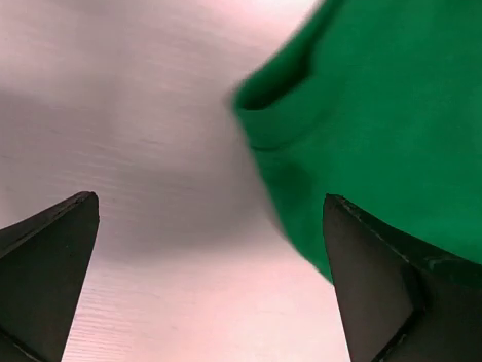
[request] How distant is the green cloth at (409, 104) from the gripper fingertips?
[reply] roughly 8.9 cm
